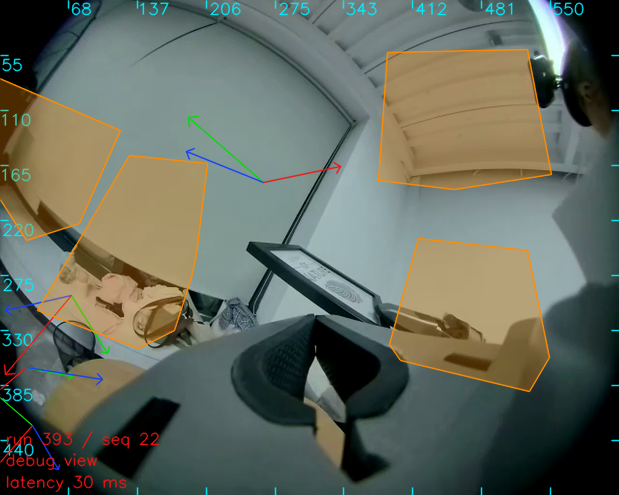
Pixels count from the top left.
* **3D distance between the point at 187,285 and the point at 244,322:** 43 cm
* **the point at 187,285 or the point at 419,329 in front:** the point at 419,329
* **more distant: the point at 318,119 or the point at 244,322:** the point at 318,119
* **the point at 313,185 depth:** 112 cm
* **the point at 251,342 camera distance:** 6 cm
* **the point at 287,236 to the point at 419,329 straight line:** 97 cm
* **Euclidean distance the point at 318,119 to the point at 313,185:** 65 cm
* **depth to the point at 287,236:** 105 cm
